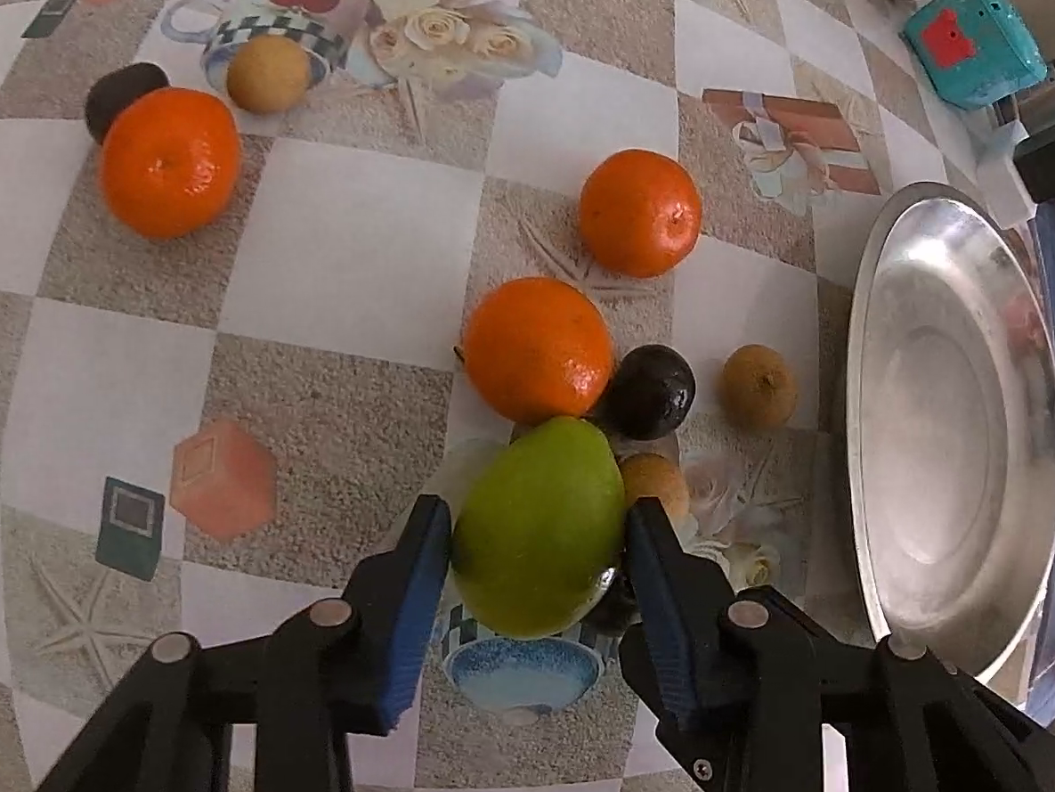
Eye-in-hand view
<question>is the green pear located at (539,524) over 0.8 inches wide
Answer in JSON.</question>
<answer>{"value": true}</answer>
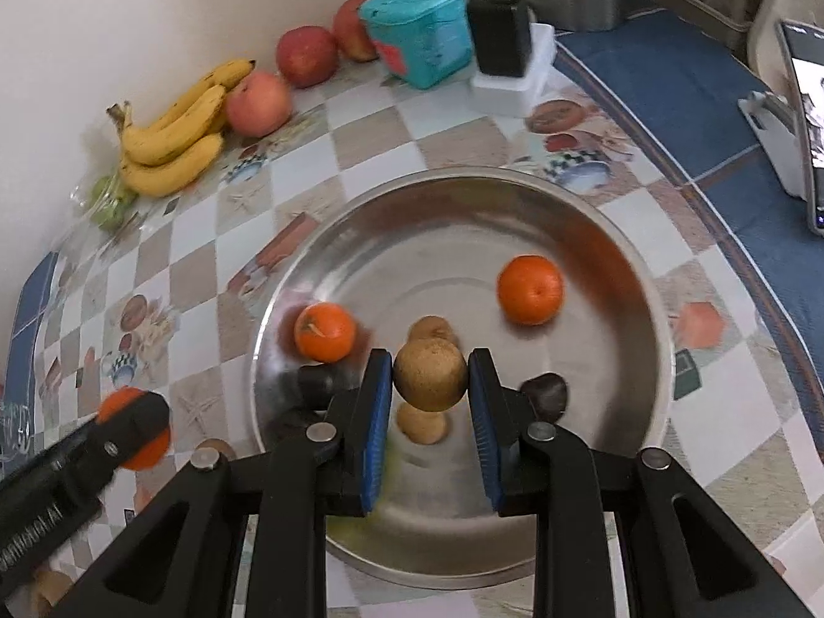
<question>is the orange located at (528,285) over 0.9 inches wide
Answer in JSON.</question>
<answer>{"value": true}</answer>
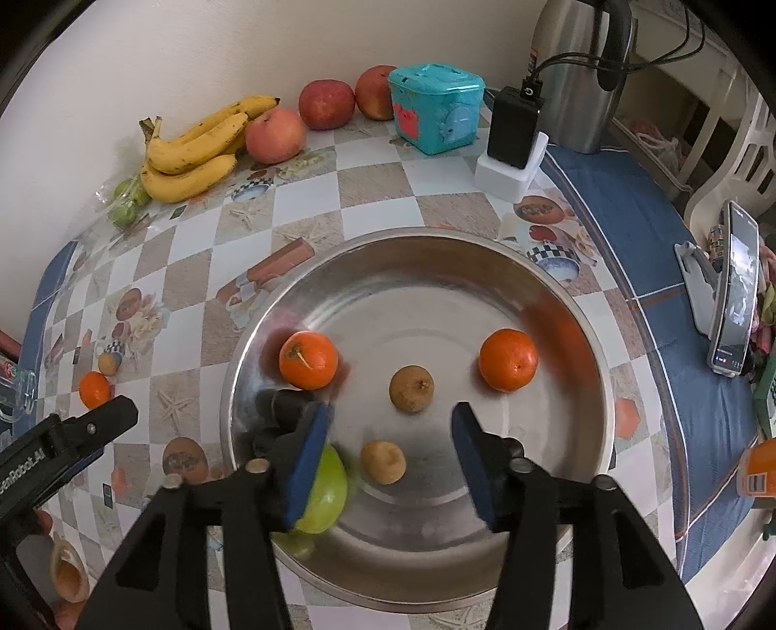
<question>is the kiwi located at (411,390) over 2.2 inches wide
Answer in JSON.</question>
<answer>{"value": false}</answer>
